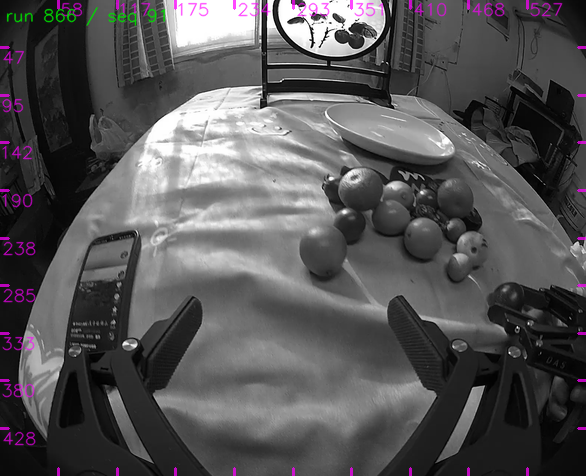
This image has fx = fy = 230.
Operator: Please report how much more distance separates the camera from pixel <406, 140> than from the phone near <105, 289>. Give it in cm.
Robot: 22.2
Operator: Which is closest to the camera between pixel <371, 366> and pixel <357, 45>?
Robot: pixel <371, 366>
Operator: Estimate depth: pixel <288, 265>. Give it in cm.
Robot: 19.2
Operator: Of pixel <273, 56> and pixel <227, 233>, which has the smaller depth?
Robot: pixel <227, 233>
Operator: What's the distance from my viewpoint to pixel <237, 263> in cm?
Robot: 18.5
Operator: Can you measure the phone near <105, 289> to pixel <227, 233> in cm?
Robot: 13.8
